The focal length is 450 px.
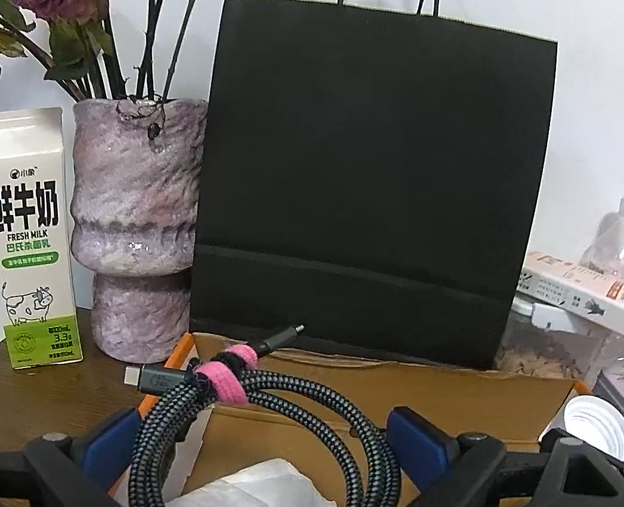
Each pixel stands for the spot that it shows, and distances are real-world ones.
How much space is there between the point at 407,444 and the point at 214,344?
0.727ft

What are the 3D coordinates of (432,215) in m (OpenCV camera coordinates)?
(0.088, -0.029, 0.319)

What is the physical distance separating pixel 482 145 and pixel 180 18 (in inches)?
12.56

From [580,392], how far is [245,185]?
0.32 m

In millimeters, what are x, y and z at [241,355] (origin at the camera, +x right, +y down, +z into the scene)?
(-26, 38, 161)

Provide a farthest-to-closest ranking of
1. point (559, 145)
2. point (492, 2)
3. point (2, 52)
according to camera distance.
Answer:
point (559, 145) → point (492, 2) → point (2, 52)

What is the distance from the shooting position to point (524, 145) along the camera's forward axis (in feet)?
0.95

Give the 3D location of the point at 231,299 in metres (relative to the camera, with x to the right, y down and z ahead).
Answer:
(-0.065, 0.037, 0.354)

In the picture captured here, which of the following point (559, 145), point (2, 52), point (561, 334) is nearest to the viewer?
point (2, 52)

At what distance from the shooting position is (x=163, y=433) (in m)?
0.12

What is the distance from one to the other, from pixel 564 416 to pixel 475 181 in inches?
7.35

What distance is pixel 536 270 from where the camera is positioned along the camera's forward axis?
33.7 centimetres

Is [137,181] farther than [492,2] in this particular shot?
No

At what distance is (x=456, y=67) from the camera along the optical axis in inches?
11.33

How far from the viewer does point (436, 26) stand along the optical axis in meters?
0.28

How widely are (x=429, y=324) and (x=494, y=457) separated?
259mm

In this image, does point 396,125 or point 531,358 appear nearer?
point 396,125

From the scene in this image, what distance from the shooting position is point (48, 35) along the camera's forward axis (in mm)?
325

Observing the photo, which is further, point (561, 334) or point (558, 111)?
point (558, 111)

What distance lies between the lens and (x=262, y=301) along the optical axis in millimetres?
352

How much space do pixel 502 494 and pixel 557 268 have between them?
12.80 inches

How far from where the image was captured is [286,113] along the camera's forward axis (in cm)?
31.6

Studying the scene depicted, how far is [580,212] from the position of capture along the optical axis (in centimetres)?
40.8
